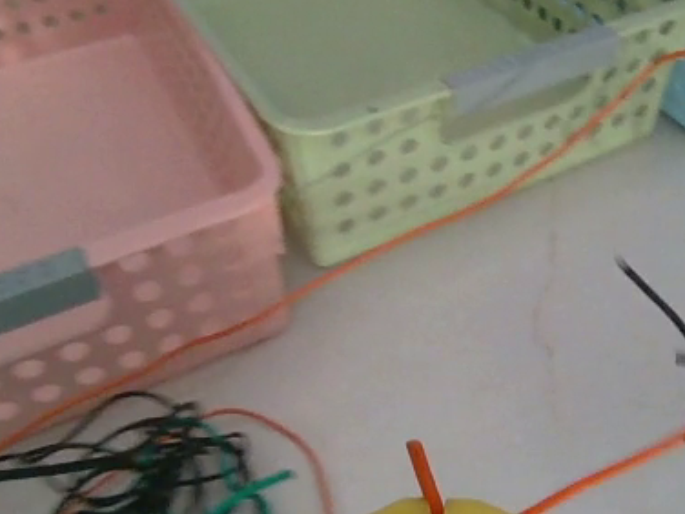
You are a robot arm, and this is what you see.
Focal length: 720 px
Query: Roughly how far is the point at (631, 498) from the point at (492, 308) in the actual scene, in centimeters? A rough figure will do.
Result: 9 cm.
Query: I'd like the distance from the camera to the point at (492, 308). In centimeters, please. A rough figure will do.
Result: 29 cm.
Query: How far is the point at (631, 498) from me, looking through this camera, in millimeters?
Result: 230 mm.
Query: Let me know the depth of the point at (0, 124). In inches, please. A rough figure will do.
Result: 16 in.
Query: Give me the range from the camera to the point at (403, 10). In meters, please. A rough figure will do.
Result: 0.46 m.
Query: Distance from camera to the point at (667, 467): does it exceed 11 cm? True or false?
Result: True.
